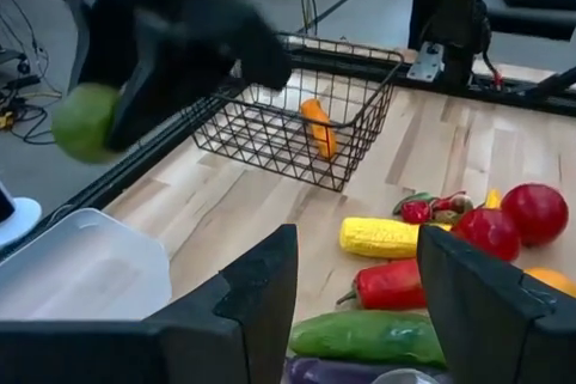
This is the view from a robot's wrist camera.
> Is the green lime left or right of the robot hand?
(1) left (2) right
1
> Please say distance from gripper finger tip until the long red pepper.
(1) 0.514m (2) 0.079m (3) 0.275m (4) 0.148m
3
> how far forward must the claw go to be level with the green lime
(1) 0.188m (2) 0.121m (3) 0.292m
2
